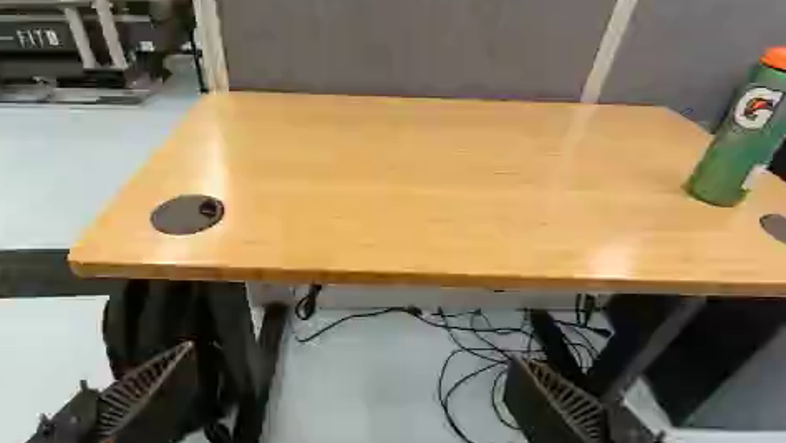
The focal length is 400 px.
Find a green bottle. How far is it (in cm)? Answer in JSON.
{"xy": [755, 136], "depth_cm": 50.0}
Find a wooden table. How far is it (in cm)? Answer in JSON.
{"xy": [435, 188], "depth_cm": 58.6}
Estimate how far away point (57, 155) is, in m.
2.205
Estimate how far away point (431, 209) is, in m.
0.541
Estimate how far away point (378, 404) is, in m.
1.096
